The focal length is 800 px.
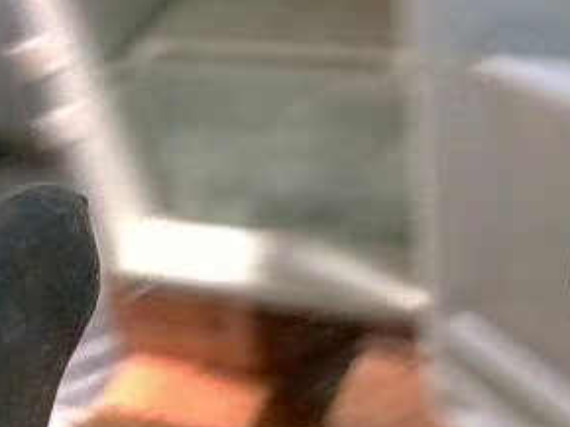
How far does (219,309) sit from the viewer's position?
3.019 feet

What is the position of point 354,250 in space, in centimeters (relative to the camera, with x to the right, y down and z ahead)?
(7.6, 4.0, 87.8)

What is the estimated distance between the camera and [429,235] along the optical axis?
0.560 meters

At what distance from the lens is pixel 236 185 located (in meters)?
0.898

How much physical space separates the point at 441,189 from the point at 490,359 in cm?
14.4

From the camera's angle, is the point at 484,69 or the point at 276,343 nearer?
the point at 484,69

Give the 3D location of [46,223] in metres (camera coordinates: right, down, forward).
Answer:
(-0.026, 0.001, 0.086)

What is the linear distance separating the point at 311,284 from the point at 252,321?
0.098 meters

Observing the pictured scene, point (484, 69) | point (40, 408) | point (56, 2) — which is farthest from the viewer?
point (56, 2)

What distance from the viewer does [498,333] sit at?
59.7 cm

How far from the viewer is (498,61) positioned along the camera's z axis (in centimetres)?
46.5

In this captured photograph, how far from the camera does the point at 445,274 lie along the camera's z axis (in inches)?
22.79

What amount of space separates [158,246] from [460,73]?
20.97 inches

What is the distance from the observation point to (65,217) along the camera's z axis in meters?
0.092

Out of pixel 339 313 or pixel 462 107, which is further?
pixel 339 313

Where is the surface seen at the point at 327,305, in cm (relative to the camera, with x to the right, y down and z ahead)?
(4.5, 9.7, 85.1)

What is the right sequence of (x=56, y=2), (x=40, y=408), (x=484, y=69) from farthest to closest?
1. (x=56, y=2)
2. (x=484, y=69)
3. (x=40, y=408)

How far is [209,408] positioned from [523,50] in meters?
0.601

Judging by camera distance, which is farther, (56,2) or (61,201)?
(56,2)

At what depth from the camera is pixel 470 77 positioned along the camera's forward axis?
47.9 cm

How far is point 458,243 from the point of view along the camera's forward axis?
563 millimetres

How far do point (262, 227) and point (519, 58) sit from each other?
50.7 cm

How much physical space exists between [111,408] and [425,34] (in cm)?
65.1
